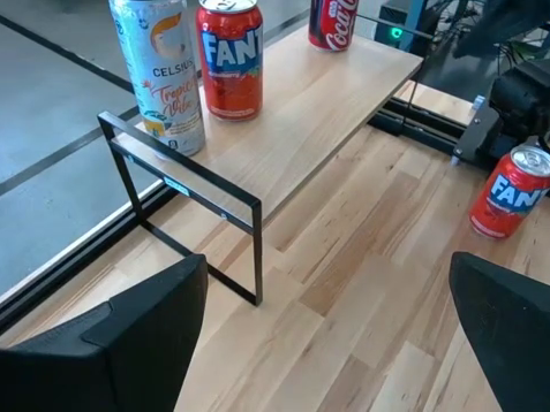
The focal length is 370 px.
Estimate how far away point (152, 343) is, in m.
0.07
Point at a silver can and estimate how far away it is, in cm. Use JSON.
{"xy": [160, 67], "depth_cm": 30.2}
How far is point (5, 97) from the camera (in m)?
2.16
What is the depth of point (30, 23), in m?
2.74
